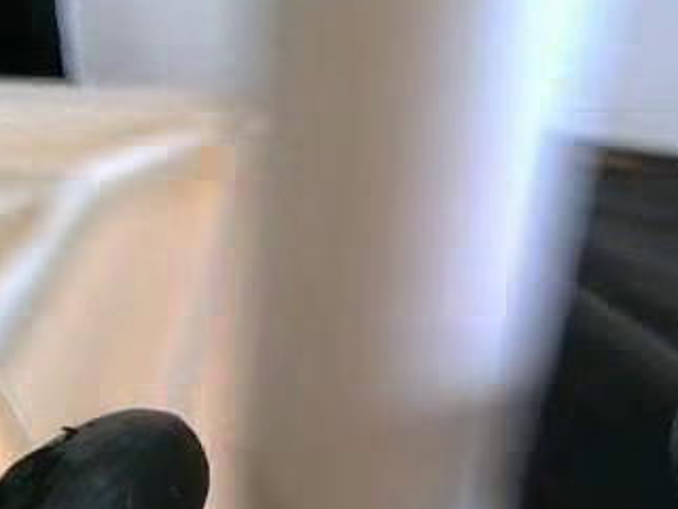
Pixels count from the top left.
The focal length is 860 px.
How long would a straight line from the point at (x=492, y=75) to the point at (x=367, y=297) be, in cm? 2.6 centimetres
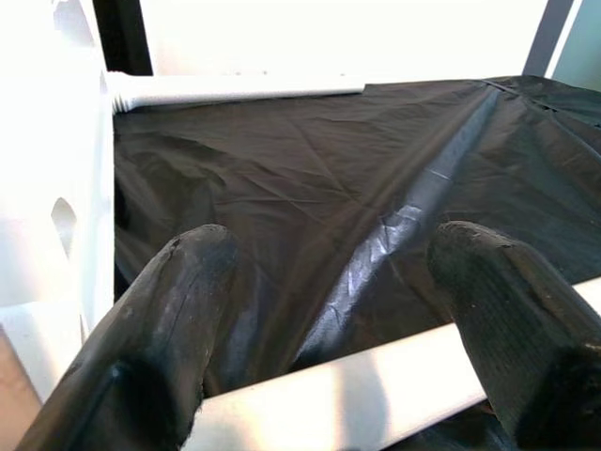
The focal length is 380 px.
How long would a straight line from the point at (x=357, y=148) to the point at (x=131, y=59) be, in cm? 46.3 centimetres
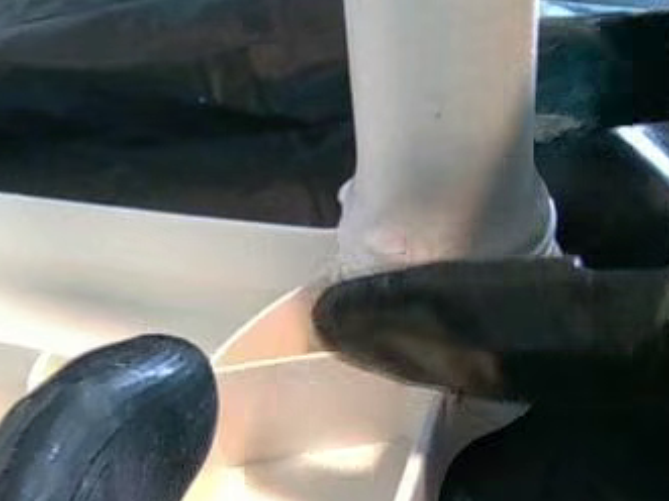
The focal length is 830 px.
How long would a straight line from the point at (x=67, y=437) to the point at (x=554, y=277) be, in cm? 8.5 centimetres
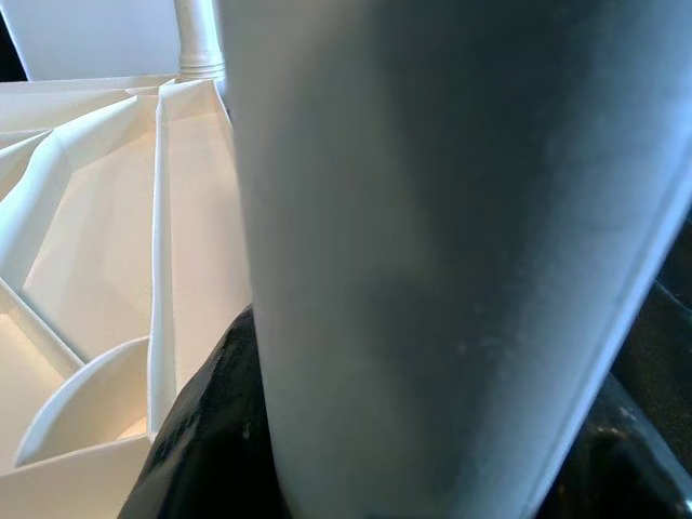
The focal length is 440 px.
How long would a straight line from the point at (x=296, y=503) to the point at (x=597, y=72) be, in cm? 6.5 centimetres
